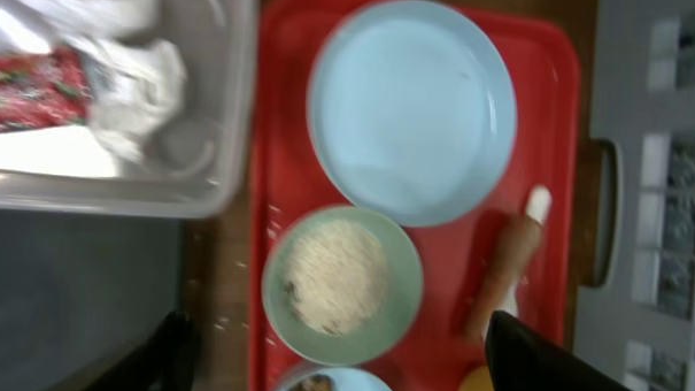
Q: Determine the distance from the point at (x=313, y=147) to the point at (x=357, y=380). Give it in centimeters. Digits only.
A: 19.9
Q: How far off is the point at (x=357, y=380) from whoever took this picture? Give it in centimeters. Digits only.
A: 31.3
Q: Find the distance between the point at (x=693, y=156) and the camera. Give it in centimeters. Digits only.
A: 30.0
Q: what depth is the point at (x=44, y=101) at
Give it in centimeters. Digits only.
A: 24.9
Q: How far does the point at (x=611, y=158) sit from the point at (x=44, y=101)? Give it in centimeters. Digits only.
A: 48.4
Q: camera-to-point at (x=611, y=158) minus camera-to-point at (x=313, y=147)? Give it in centimeters. Digits only.
A: 6.0
Q: Give me the range from the camera to the point at (x=44, y=85). Give it in centimeters. Digits only.
A: 24.8
Q: What depth does the camera see the point at (x=106, y=148) at? Give it in centimeters. Digits only.
A: 25.8
